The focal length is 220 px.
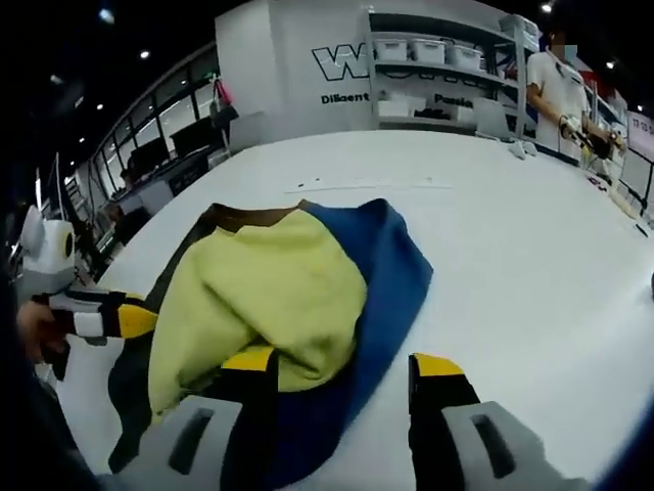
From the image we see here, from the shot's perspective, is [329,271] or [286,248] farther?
[286,248]

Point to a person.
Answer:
(557,86)

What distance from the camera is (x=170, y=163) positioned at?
1.681 m

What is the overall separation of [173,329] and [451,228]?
0.286m

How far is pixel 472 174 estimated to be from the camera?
1.168 ft

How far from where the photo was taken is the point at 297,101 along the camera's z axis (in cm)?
196.7

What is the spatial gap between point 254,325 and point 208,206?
1.238 feet

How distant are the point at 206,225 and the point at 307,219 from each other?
148mm

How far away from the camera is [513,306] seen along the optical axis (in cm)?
13.9

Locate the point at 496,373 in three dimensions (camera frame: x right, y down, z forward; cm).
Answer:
(10.9, 8.2, 10.3)

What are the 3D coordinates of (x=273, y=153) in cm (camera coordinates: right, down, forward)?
(-22.4, -34.8, 65.0)

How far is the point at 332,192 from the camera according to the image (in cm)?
33.1

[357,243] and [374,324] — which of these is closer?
[374,324]

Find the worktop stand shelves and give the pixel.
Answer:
(439, 61)

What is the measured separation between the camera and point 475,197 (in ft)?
0.918

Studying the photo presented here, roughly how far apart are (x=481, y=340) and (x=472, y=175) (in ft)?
1.169

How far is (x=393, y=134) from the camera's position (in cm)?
68.9

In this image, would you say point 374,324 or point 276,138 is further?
point 276,138

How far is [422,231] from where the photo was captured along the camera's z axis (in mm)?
230
